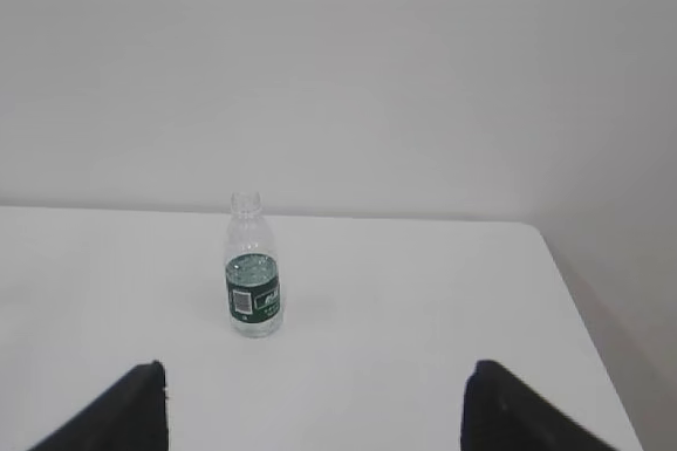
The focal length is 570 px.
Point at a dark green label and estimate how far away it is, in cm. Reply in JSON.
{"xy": [253, 305], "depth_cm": 62.7}
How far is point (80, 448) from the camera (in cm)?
8.8
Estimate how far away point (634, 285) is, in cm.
90.9
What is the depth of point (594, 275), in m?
0.908
